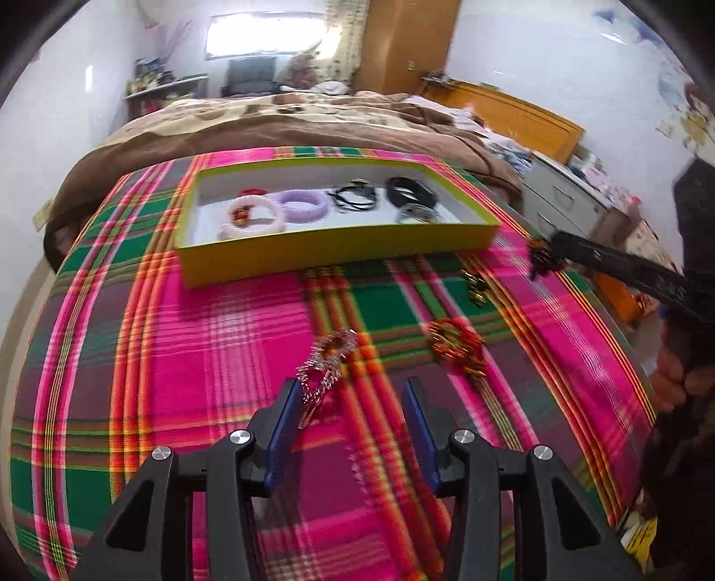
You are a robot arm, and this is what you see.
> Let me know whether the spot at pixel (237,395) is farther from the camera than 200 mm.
No.
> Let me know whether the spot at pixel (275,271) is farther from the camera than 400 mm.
No.
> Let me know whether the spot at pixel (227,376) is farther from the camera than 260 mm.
No.
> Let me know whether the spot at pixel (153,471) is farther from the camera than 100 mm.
No.
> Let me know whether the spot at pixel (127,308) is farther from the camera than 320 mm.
No.
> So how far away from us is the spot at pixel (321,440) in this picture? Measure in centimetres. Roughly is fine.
Approx. 12 cm.
